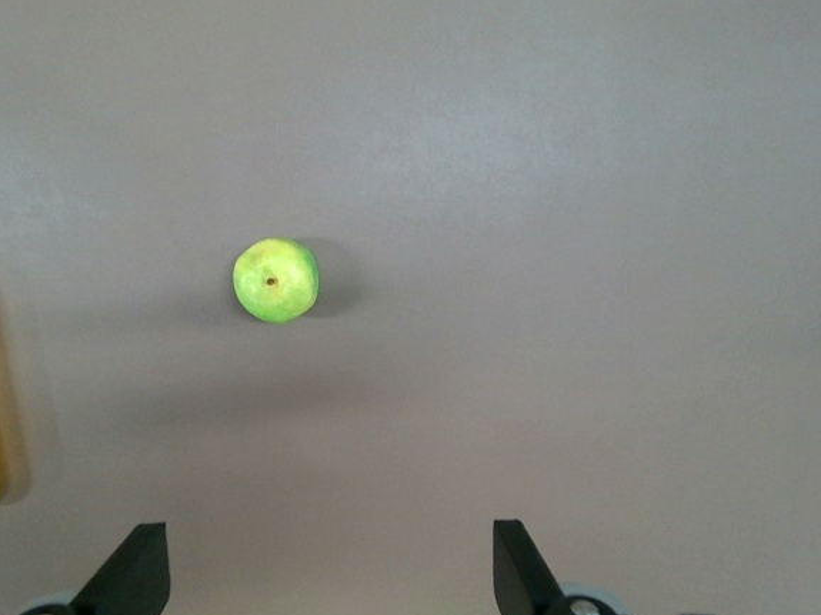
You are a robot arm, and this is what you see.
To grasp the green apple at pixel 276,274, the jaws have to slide left.
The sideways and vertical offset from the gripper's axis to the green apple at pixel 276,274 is 6.8 centimeters left and 7.1 centimeters up.
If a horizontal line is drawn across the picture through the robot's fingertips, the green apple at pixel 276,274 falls above it.
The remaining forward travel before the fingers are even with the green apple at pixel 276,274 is 34.7 centimeters.
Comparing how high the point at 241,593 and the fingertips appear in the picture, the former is lower.
